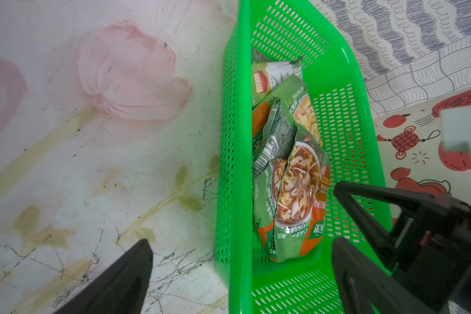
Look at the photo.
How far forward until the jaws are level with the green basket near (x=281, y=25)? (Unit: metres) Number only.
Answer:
0.259
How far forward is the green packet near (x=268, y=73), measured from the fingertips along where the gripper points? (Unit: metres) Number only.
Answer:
0.183
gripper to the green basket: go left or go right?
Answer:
right
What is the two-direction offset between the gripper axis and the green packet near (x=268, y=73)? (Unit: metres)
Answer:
0.033 to the right, 0.055 up
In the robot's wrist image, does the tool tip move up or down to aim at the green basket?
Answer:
up
